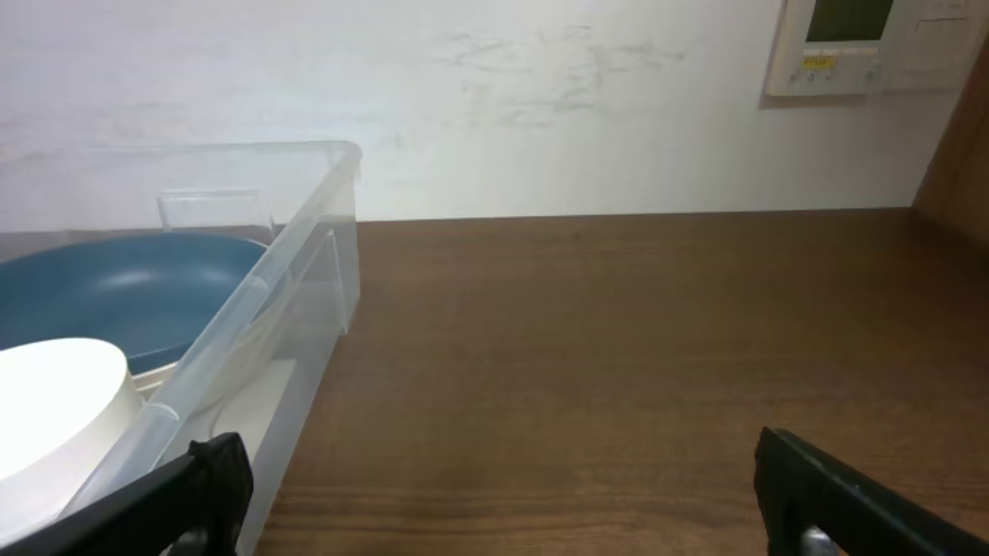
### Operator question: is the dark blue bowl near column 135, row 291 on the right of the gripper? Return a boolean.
false

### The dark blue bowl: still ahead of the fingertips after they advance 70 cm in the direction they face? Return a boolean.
false

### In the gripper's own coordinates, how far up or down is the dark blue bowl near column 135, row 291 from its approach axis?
down: 10.9 cm

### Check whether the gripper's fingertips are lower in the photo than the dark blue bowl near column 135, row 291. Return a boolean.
true

